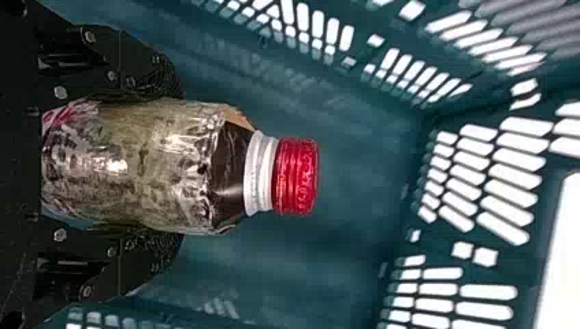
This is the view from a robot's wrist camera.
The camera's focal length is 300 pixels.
Tell me the distance between the camera and the point at (443, 235).
A. 6 centimetres B. 14 centimetres C. 28 centimetres D. 3 centimetres
Answer: C. 28 centimetres
Determine whether the point at (359, 206) is positioned at a distance of less than 80 centimetres from the camera.
A. No B. Yes
Answer: B. Yes
What distance is the point at (275, 93) from the camera at?
A. 32 centimetres B. 4 centimetres C. 16 centimetres D. 8 centimetres
Answer: A. 32 centimetres
Can you tell how far the point at (251, 294) is from the camera?
A. 68 centimetres B. 31 centimetres
Answer: B. 31 centimetres
